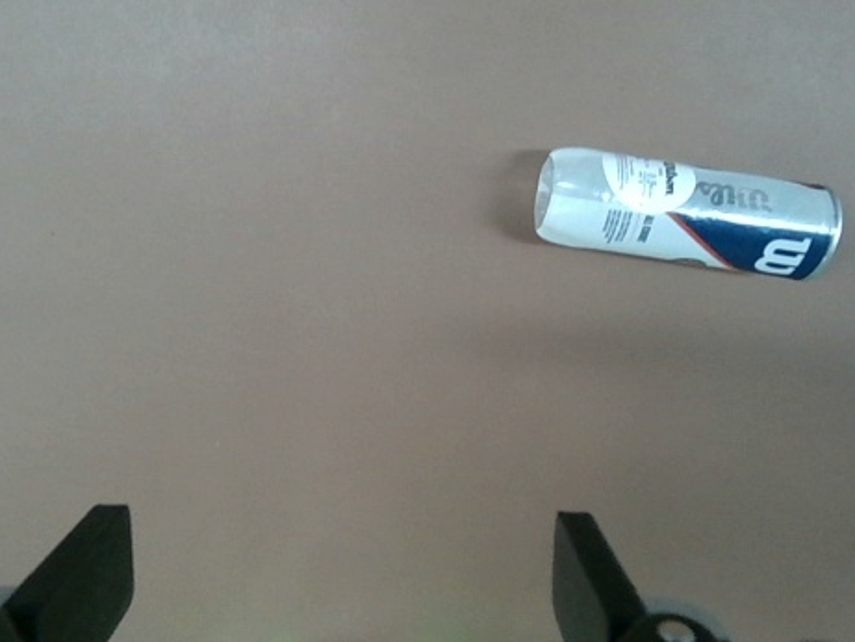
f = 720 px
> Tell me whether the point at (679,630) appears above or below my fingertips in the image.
Below
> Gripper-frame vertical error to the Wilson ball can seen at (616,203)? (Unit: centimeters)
Up: 8.7 centimeters
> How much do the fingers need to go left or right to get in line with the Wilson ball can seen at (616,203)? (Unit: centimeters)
Right: 17.4 centimeters
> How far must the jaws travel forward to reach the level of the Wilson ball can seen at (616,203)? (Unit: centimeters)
36.5 centimeters
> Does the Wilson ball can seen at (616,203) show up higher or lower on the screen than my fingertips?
Higher
